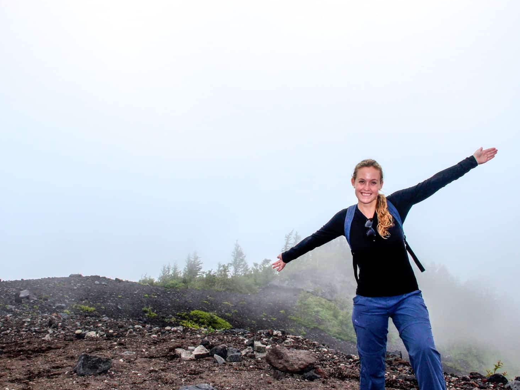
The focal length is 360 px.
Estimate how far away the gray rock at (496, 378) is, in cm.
630.5
